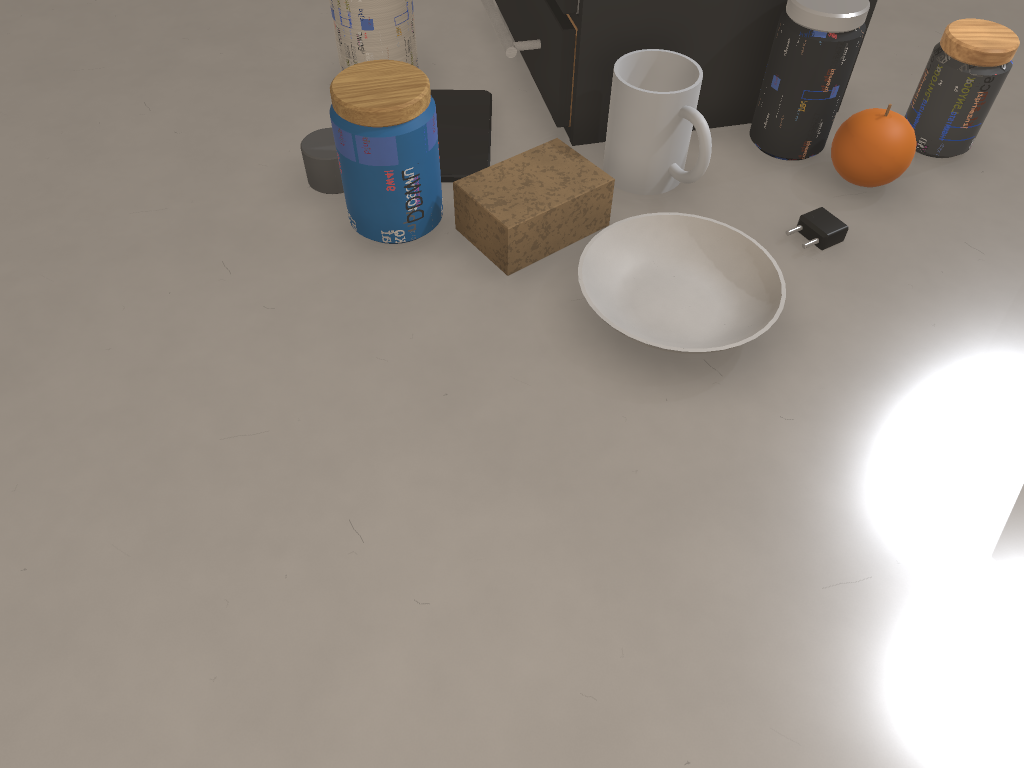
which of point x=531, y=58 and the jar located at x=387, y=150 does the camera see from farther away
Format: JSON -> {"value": "point x=531, y=58"}
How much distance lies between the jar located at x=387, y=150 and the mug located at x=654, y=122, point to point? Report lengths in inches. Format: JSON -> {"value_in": 8.6}
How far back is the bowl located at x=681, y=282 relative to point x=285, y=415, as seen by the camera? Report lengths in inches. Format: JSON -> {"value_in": 3.2}
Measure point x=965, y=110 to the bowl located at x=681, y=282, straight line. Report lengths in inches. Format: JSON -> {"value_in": 12.5}
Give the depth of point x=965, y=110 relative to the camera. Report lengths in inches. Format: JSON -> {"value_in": 27.2}
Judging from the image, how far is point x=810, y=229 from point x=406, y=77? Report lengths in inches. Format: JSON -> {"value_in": 13.4}
